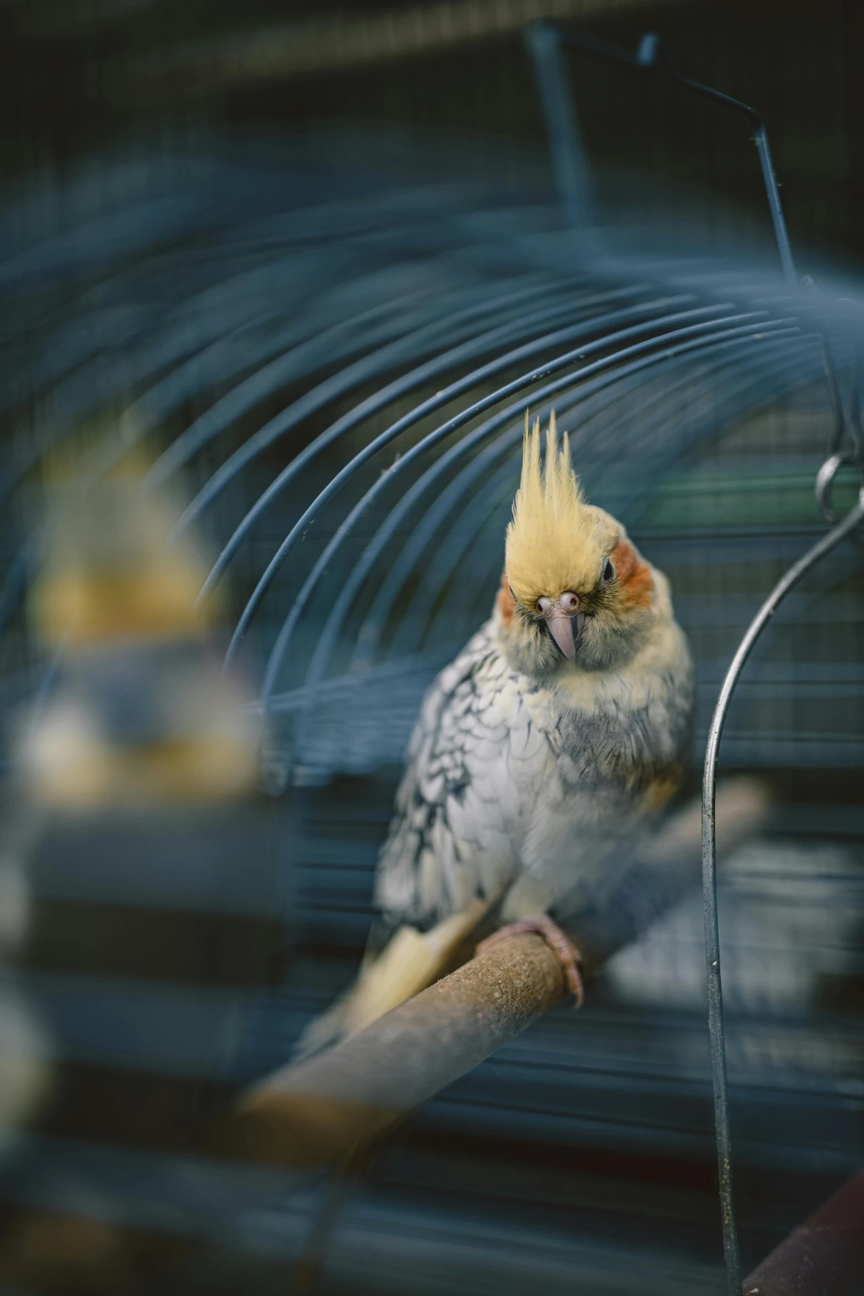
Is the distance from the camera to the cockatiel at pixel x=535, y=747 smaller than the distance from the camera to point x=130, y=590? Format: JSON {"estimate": false}
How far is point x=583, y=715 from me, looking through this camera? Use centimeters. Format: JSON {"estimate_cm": 27.4}
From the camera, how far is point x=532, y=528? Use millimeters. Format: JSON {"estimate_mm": 246}
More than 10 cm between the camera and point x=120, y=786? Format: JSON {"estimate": true}
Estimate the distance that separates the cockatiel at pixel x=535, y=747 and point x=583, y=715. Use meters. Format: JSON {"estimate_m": 0.013}
